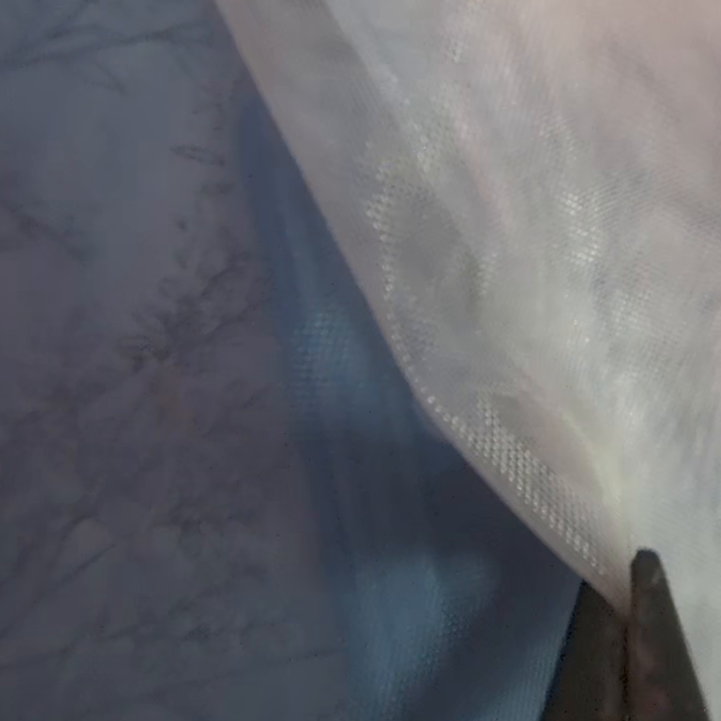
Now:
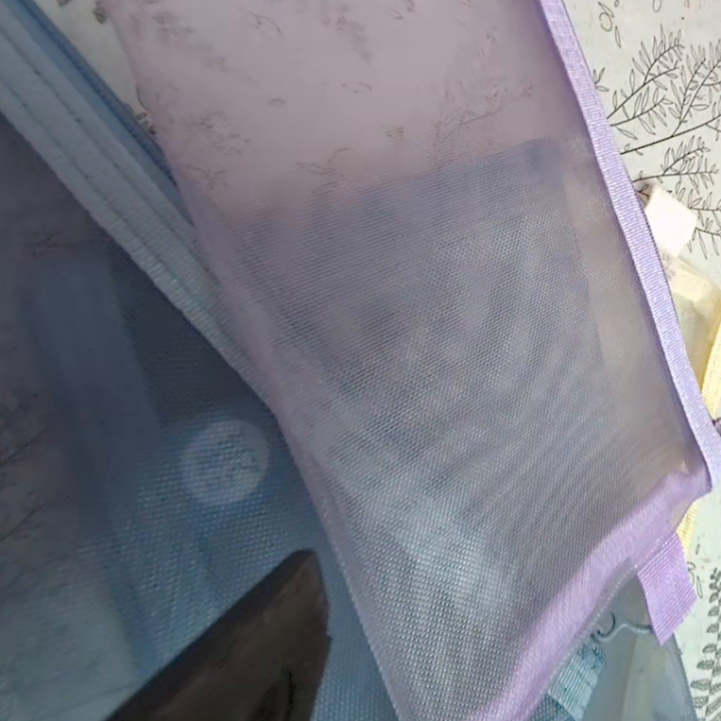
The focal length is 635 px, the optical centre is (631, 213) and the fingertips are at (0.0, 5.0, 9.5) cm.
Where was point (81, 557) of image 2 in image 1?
[284, 479]
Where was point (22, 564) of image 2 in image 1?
[216, 477]
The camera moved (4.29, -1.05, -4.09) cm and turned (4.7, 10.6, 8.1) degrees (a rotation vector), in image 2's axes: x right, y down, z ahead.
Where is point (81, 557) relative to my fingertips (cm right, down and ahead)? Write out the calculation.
Match in image 1: (284, 479)
Lens distortion: small, but non-square pixels can throw off triangulation
Estimated depth ≈ 11.2 cm
Right of the camera ≈ -9.7 cm
Down from the camera ≈ 5.7 cm
From the fingertips = (right, down, depth) − fingertips = (-9.7, 5.7, 11.2) − (0.0, 5.0, 9.5) = (-9.7, 0.7, 1.7) cm
Between the fingers? no
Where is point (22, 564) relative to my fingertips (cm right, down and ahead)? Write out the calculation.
Match in image 1: (216, 477)
Lens distortion: small
With the camera's turn undone = (216, 477) rotated by (-4.7, -10.6, -8.1) degrees = (54, 666)
Parallax in y = 666 − 564 = 102 px
Pixels from centre = 666 − 213 = 453 px
Depth = (focal length × move down − pixels from centre × move ahead) ÷ parallax = (635 × (-1.05) − 453 × (-4.09)) ÷ 102 = (-666.75 − (-1852.77)) ÷ 102 = 1186.02 ÷ 102 = 11.6 cm
Right of the camera ≈ -11.2 cm
Down from the camera ≈ 6.0 cm
From the fingertips = (right, down, depth) − fingertips = (-11.2, 6.0, 11.6) − (0.0, 5.0, 9.5) = (-11.2, 1.0, 2.1) cm
Between the fingers? no
